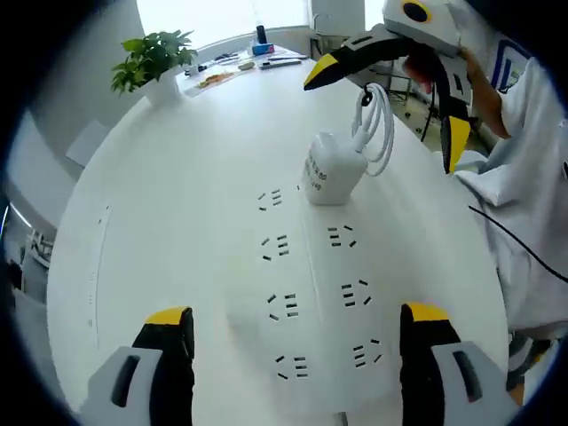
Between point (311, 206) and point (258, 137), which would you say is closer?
point (311, 206)

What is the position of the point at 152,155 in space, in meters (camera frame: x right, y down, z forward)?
(-0.290, -0.137, 0.290)

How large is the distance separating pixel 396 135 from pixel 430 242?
7.24 inches

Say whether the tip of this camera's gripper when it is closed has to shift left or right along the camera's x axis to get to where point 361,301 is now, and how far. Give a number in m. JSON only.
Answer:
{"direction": "right", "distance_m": 0.052}

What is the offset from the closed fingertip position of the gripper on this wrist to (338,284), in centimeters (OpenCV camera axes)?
(3.5, -0.6, 0.2)

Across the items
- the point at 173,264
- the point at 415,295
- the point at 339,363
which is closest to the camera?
the point at 339,363

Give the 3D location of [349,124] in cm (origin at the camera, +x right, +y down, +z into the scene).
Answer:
(9.0, -15.5, 26.1)

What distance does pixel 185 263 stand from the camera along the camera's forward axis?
0.173m

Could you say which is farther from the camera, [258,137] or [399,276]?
[258,137]

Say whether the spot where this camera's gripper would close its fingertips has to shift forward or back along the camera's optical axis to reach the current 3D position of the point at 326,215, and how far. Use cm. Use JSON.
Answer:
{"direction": "forward", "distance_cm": 2.9}

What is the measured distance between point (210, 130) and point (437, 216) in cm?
37.8

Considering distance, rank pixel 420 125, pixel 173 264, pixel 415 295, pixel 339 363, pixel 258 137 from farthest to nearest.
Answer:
pixel 420 125, pixel 258 137, pixel 173 264, pixel 415 295, pixel 339 363

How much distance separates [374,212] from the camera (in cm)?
18.2

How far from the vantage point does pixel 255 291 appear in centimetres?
13.2

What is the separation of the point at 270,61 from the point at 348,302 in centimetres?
78.9

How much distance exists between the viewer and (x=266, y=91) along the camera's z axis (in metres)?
0.359

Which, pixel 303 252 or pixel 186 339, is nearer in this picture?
pixel 186 339

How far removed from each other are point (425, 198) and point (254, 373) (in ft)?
0.816

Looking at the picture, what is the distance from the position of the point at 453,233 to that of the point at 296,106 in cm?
32.3

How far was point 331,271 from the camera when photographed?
13.1cm

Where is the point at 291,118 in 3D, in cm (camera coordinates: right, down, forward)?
(-0.1, -17.4, 28.1)

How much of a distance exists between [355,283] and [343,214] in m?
0.060

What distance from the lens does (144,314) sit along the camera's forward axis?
145 millimetres

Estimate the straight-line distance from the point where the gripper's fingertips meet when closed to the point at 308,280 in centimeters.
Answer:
1.7

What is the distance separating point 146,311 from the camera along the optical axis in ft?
0.481

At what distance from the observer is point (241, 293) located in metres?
0.134

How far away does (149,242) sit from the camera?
19.0 cm
